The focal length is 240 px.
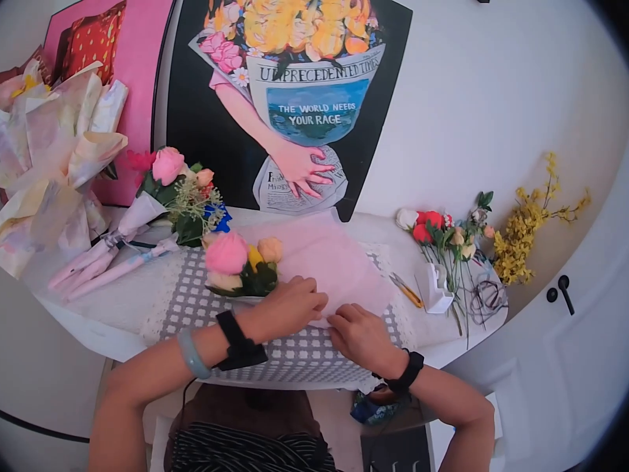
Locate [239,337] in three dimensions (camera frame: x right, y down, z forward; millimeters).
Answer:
(-94, 132, 281)

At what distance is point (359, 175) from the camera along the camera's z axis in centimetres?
53.7

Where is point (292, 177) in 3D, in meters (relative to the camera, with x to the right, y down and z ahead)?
(-0.047, -0.129, 0.519)

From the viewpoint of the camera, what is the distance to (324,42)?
35.0cm

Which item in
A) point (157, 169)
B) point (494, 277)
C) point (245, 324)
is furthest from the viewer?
point (494, 277)

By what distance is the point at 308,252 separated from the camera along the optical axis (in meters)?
0.483

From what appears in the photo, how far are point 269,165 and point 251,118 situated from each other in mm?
111

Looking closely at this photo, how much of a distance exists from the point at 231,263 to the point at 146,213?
179mm

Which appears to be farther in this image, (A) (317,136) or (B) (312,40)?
(A) (317,136)

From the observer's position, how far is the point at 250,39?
1.068 ft

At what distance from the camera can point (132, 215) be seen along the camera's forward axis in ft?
1.020

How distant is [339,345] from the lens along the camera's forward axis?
330mm

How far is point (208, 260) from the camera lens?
0.962ft

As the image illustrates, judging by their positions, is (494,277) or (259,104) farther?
(494,277)

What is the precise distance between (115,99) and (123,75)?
62mm

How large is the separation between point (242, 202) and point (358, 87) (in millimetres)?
362

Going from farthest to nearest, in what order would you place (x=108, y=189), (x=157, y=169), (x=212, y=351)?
(x=108, y=189) > (x=157, y=169) > (x=212, y=351)

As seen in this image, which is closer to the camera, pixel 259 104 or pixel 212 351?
pixel 212 351

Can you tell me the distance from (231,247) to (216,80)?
33.1 centimetres

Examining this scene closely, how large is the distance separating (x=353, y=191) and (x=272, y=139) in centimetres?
22.4

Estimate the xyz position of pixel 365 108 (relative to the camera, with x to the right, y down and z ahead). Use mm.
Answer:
(109, -259, 439)

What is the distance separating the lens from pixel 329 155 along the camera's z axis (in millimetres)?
498

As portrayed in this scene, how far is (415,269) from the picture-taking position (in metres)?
0.548
